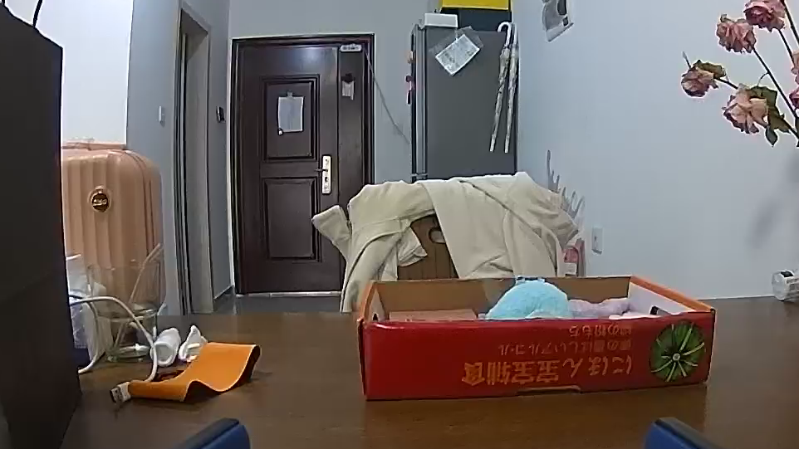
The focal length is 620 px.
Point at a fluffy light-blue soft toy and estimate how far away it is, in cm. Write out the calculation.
Location: (527, 296)
Opposite edges: (499, 299), (567, 299)
Apparent span = 567 - 499 = 68 px
Physical span ≈ 7.1 cm
Distance from the camera = focal length × physical span / apparent span = 620 × 7.1 / 68 = 64.7 cm
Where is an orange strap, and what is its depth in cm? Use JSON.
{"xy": [218, 368], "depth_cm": 57.2}
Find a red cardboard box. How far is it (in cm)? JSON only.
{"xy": [408, 360], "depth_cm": 51.7}
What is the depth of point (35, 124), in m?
0.396
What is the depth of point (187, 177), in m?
3.984
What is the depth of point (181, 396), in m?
0.504
